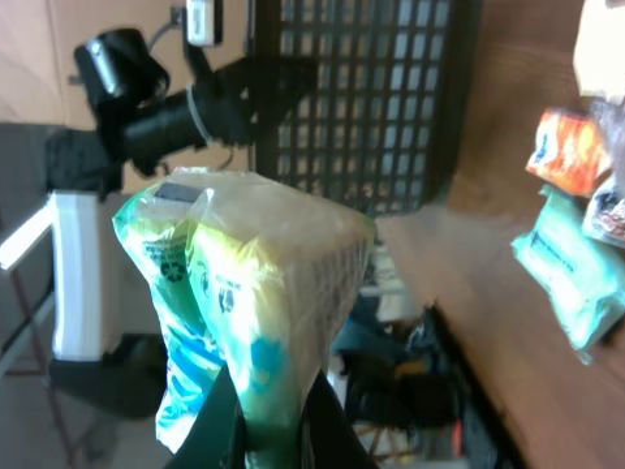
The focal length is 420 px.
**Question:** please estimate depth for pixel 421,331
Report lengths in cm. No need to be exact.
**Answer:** Around 64 centimetres.

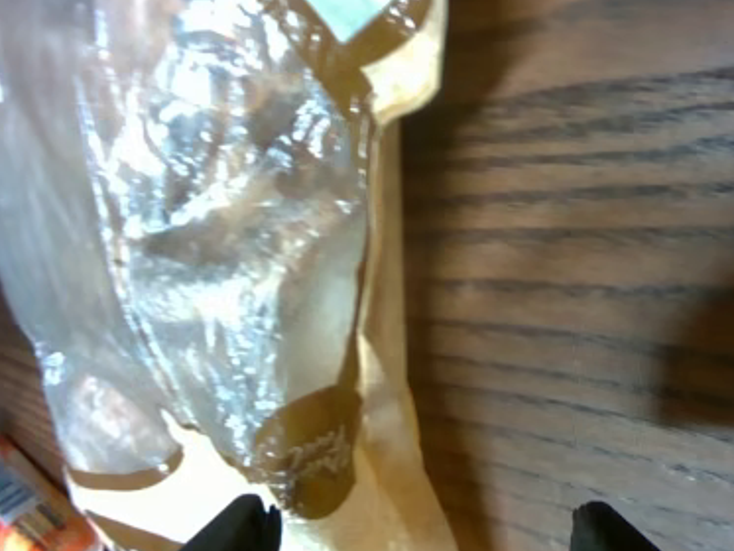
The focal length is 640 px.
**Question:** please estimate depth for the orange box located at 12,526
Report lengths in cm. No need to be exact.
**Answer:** Around 24 centimetres.

